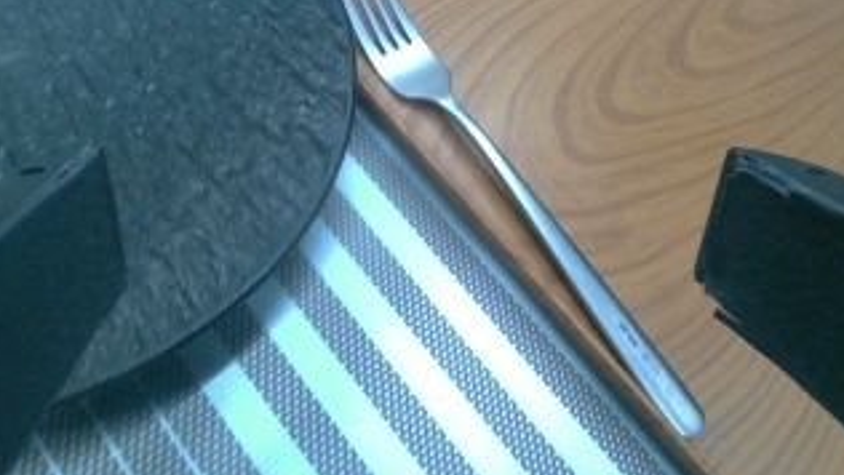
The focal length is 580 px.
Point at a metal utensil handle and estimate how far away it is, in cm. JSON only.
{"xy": [634, 348], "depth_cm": 17.4}
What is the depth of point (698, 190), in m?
0.210
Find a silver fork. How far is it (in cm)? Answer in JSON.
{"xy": [409, 68], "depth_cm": 20.6}
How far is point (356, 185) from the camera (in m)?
0.188
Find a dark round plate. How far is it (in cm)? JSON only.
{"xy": [33, 30], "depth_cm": 17.8}
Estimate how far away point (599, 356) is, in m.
0.173
